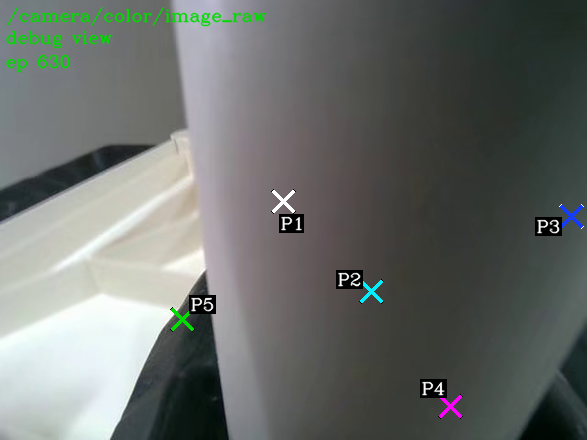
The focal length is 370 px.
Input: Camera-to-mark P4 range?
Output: around 2.3 in
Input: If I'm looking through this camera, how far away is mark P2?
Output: around 1.9 in
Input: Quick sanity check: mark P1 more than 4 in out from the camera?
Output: no
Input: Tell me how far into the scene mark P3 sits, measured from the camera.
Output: around 1.8 in
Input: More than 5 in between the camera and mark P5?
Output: no
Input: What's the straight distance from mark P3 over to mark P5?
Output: around 2.5 in
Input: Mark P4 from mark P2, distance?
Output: around 1.0 in
